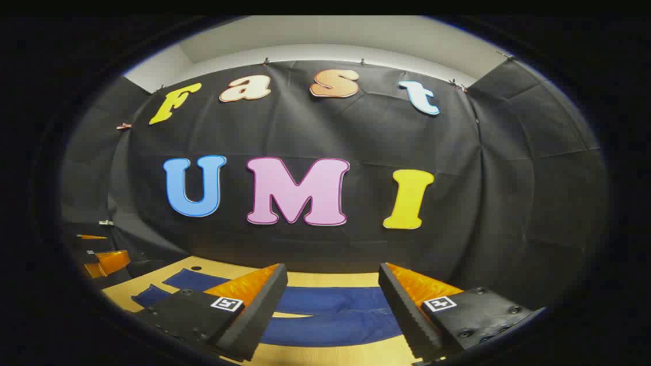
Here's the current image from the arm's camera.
How far from the camera would you say point x=302, y=178 is, in centimeters? Number only.
Answer: 57.8
Report the depth value at point x=280, y=246. (Unit: centimeters) Number only.
Answer: 61.5
Quick one: depth of point x=382, y=172, in centimeters? Number only.
Answer: 57.7
For the log: distance between point x=444, y=172 and point x=280, y=246, in centimeters? Number only.
Answer: 73.0
